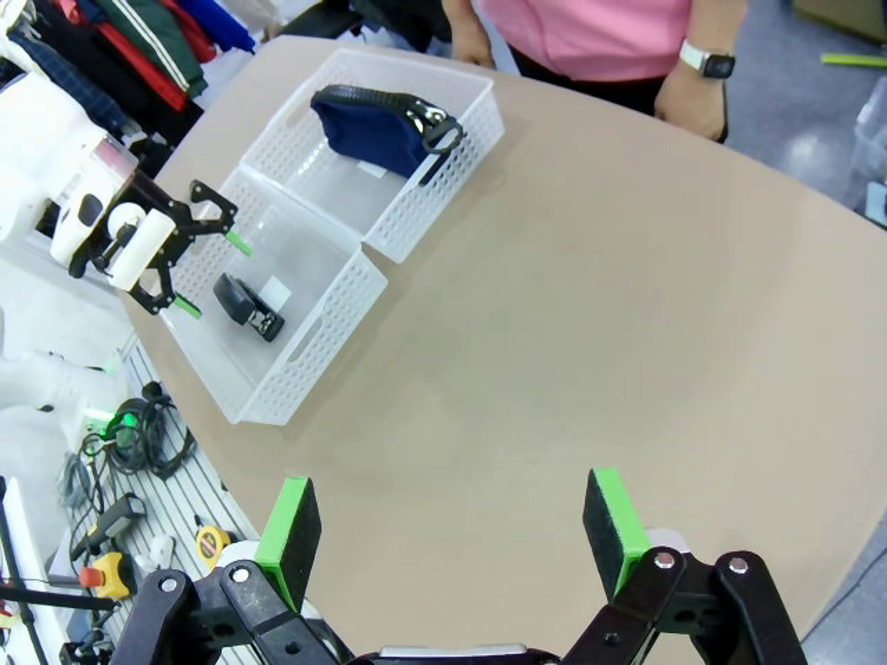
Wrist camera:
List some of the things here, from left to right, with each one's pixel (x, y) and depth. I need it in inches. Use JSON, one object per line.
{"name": "dark green jacket", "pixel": [154, 32], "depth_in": 51.4}
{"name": "red jacket", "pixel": [169, 92], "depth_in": 58.6}
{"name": "red jacket", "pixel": [204, 50], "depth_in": 62.3}
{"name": "yellow tape measure", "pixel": [211, 539], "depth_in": 25.1}
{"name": "white plastic basket", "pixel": [329, 287], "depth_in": 17.9}
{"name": "white plastic basket", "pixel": [388, 212], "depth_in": 18.1}
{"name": "dark blue pouch", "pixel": [395, 132], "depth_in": 20.0}
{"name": "smartwatch", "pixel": [715, 65], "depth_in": 17.3}

